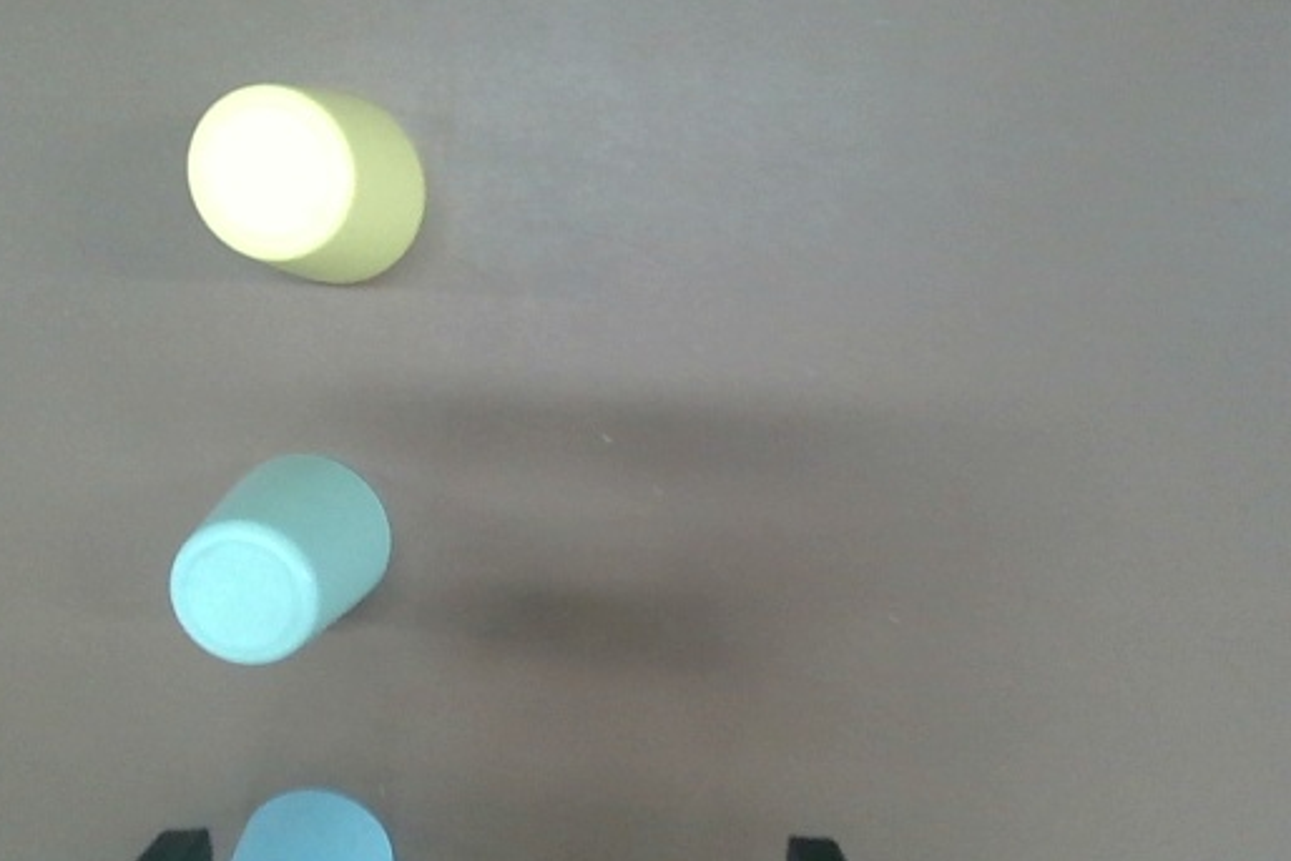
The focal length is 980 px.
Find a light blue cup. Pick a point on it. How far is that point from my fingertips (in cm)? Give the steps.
Where the fingertips would meet: pixel (509, 859), depth ≈ 16.4 cm
Light blue cup: pixel (292, 550), depth ≈ 35.0 cm
Forward = object depth - fingertip depth = 35.0 - 16.4 = 18.6 cm
Right of the fingertips ≈ -9.0 cm
Down from the fingertips ≈ -4.4 cm
Straight-line distance = sqrt(forward^2 + right^2 + down^2) = sqrt(18.6^2 + (-9.0)^2 + (-4.4)^2) = 21.1 cm
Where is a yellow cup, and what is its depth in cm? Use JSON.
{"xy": [307, 187], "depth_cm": 31.8}
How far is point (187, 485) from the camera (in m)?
0.432
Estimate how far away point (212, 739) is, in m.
0.462
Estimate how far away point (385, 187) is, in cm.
35.4
